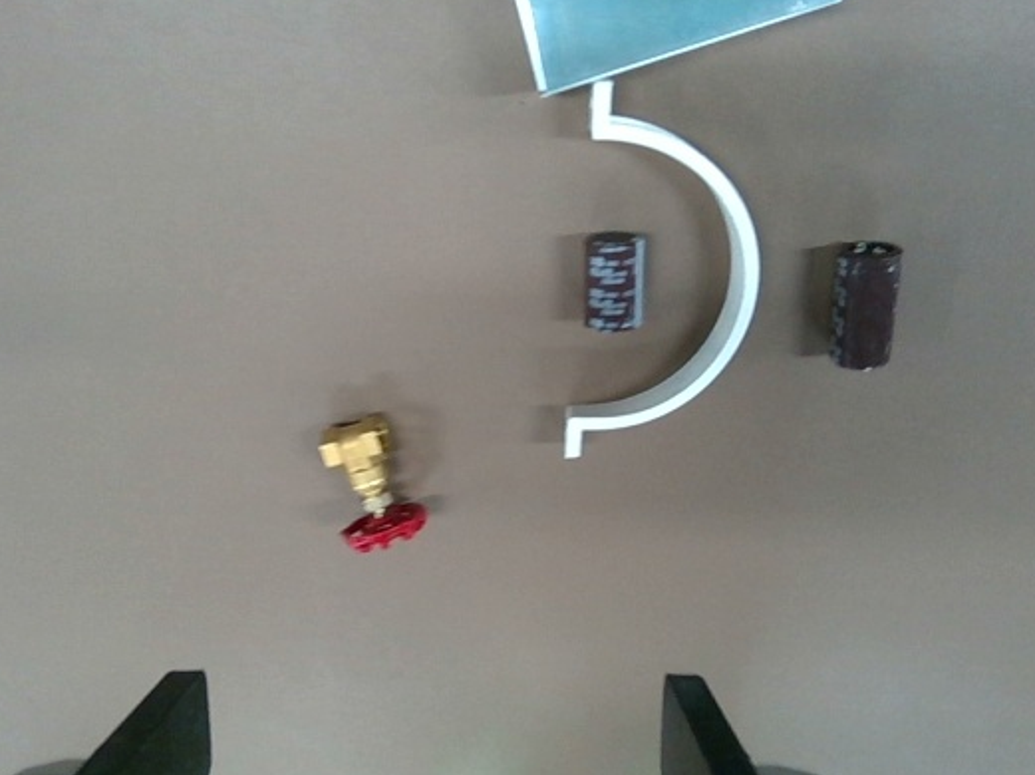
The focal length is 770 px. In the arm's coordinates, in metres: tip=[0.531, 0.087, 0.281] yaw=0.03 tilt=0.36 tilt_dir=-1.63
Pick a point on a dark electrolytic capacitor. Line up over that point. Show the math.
Dark electrolytic capacitor: pixel (867, 267)
Spot straight below the gripper: (479, 313)
Error right in the image ≈ 0.194 m
Error up in the image ≈ 0.030 m
Image right, in the arm's axes = (cos(yaw), sin(yaw)) = (cos(0.03), sin(0.03)) = (1.000, 0.030)
Image up, in the arm's axes = (-sin(yaw), cos(yaw)) = (-0.030, 1.000)
Move = error right × image right + error up × image up = 0.194 × (1.000, 0.030) + 0.030 × (-0.030, 1.000) = (0.193, 0.036) m
Target = tip + move = (0.531, 0.087) + (0.193, 0.036) = (0.724, 0.123) m
Distance to move = √(0.193² + 0.036²) = 0.196 m
Already lined up (within 0.02 m)? 0.196 ≥ 0.02, so no
